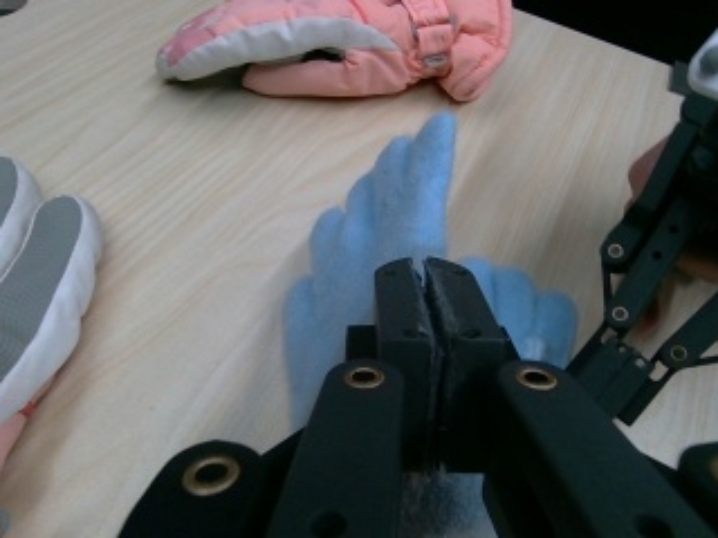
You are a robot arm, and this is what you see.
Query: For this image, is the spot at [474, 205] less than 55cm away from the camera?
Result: Yes.
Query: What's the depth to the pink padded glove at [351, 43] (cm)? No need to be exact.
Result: 26cm.
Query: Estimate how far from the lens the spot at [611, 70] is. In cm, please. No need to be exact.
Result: 35cm.
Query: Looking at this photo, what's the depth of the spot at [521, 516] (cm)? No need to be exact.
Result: 7cm.
